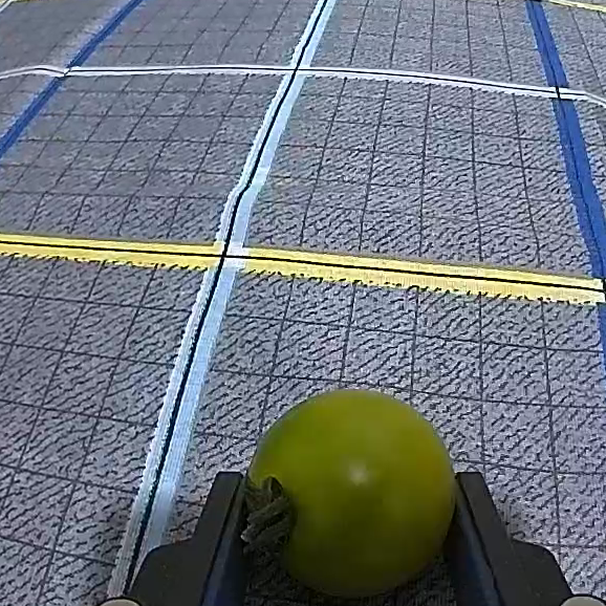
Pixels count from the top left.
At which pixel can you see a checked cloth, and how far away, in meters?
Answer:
(455, 159), 0.202 meters
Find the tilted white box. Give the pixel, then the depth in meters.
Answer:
Can't see any tilted white box.
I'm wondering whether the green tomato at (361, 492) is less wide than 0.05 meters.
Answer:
Yes.
